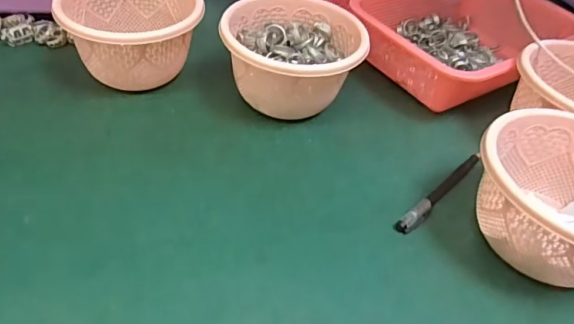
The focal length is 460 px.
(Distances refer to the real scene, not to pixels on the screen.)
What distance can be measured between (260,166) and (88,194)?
0.522ft

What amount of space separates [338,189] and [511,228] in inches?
5.67

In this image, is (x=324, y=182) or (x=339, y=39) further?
(x=339, y=39)

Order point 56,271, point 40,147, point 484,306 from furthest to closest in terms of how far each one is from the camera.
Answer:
point 40,147 → point 484,306 → point 56,271

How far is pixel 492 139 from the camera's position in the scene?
373mm

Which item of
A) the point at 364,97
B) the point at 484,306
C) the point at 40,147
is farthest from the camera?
the point at 364,97

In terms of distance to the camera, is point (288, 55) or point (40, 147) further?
point (288, 55)

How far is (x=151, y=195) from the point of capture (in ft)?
1.321

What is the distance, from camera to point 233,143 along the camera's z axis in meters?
0.464

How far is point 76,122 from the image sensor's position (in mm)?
457

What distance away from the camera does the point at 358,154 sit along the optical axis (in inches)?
18.61

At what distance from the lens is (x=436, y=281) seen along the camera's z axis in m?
0.381

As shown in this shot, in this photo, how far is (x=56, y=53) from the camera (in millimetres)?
525

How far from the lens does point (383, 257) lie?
39.3cm

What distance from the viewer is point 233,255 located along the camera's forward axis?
0.368m

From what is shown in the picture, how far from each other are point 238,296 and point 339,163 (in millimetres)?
175

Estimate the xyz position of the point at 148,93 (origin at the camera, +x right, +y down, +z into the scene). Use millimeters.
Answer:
(-154, -76, 497)

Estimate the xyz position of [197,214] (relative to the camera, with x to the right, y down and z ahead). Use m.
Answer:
(-0.078, 0.045, 0.394)

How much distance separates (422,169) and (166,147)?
25.8cm

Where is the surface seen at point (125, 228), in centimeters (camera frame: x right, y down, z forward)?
(-13.4, 5.5, 37.4)

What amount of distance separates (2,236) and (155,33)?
0.230 metres

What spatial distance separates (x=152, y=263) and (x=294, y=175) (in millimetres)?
155
